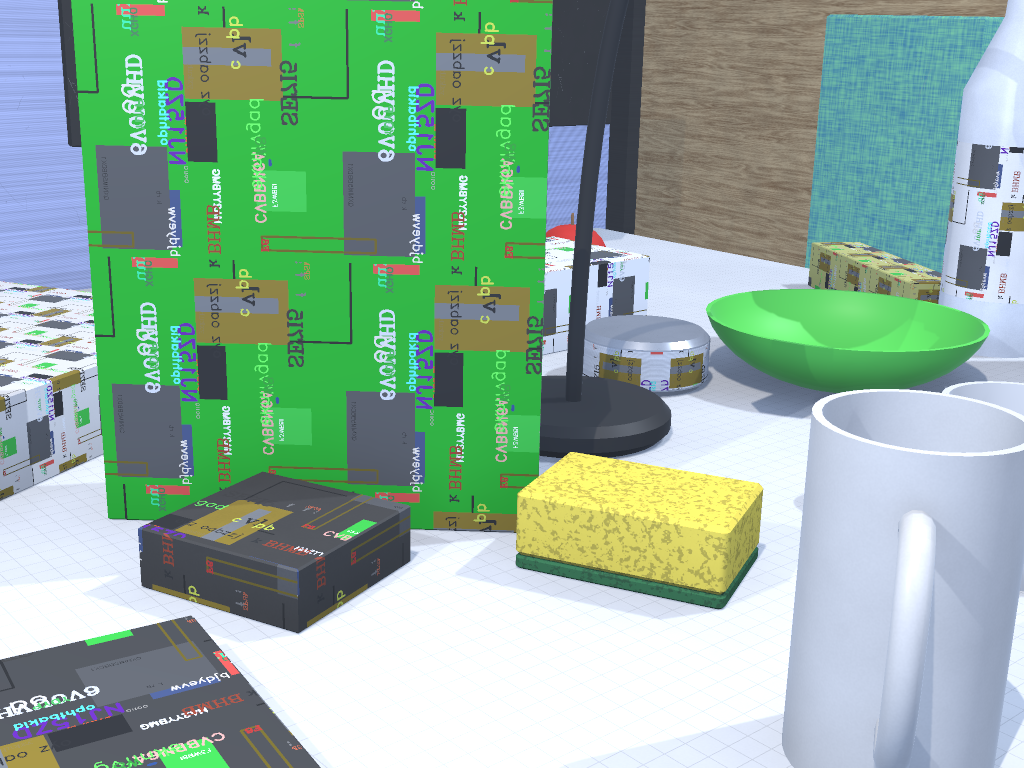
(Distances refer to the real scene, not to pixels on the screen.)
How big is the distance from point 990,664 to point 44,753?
27.9 centimetres

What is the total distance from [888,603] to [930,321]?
563 mm

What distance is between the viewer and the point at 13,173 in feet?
3.315

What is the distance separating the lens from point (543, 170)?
536mm

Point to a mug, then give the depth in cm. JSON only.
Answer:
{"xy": [859, 579], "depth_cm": 36.8}

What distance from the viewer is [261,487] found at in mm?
557

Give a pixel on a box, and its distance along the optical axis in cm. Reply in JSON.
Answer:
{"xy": [275, 549], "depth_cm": 49.3}

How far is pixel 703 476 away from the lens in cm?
55.8

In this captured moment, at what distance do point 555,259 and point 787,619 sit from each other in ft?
1.513

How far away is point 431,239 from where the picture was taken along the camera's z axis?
0.546 metres

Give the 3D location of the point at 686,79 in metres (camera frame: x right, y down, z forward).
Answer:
(0.557, -0.973, 4.039)

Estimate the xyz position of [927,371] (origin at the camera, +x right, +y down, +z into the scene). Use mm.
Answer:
(255, -8, 776)

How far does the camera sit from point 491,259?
54.7cm

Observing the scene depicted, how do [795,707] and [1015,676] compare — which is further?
[1015,676]

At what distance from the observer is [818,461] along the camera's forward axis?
0.377m

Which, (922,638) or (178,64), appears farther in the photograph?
(178,64)

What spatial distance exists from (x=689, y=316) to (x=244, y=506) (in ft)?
1.836

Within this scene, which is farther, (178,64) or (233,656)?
(178,64)

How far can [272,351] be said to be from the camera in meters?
0.562
